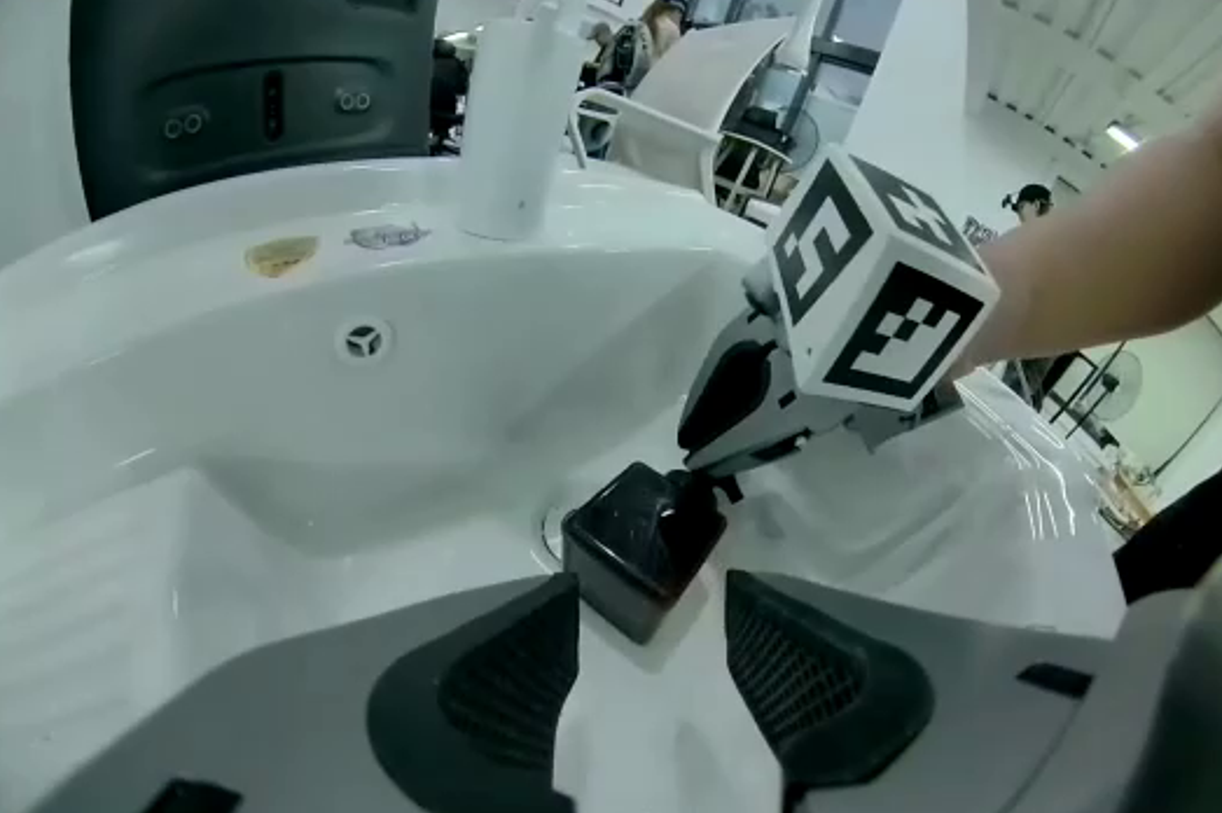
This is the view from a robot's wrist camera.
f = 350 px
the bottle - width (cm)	7.2
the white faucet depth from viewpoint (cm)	14.0
